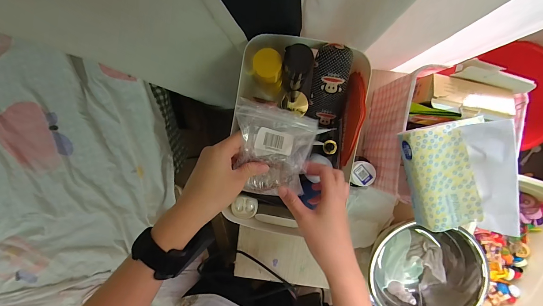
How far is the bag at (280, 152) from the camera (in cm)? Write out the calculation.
Edge pixels: (274, 105), (274, 195)
True size ≈ 12.0 cm
Apparent size = 195 - 105 = 90 px
Focal length ≈ 250 px
Distance from the camera = focal length × true size / apparent size = 250 × 12.0 / 90 = 33.3 cm
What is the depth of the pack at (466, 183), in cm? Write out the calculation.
Edge pixels: (405, 173), (518, 173)
True size ≈ 13.6 cm
Apparent size = 518 - 405 = 113 px
Distance from the camera = focal length × true size / apparent size = 250 × 13.6 / 113 = 30.1 cm
